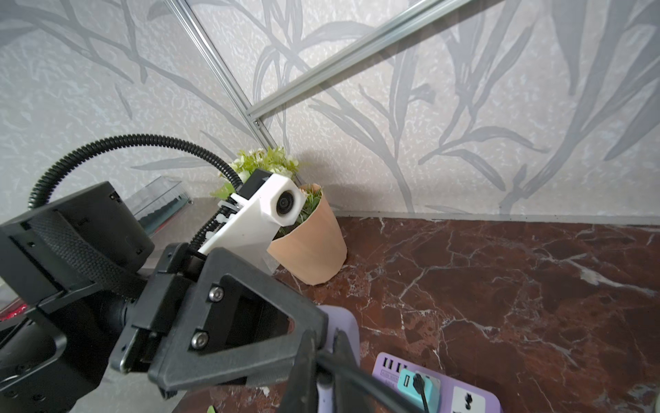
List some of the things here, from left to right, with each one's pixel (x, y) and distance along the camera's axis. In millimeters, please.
clear plastic box: [153, 205]; 511 mm
beige flower pot: [315, 251]; 526 mm
teal plug adapter: [405, 386]; 289 mm
purple power strip: [457, 396]; 292 mm

